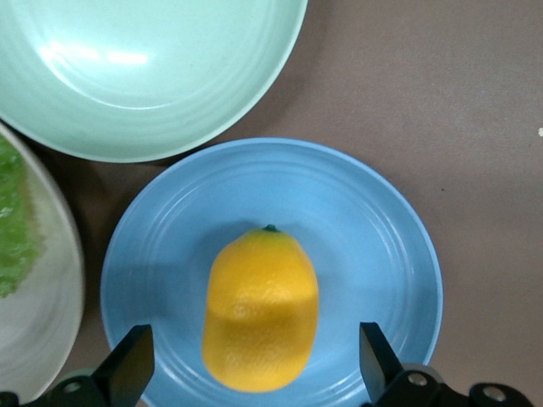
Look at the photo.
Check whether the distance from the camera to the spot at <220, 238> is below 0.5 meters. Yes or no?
Yes.
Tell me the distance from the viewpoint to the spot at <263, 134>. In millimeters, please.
Looks like 210 millimeters.
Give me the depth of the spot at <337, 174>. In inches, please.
I'd say 7.7 inches.
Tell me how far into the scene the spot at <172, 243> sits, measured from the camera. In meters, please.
It's roughly 0.213 meters from the lens.
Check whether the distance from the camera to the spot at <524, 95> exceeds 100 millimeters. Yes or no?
Yes.
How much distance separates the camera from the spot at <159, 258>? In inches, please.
That's 8.4 inches.
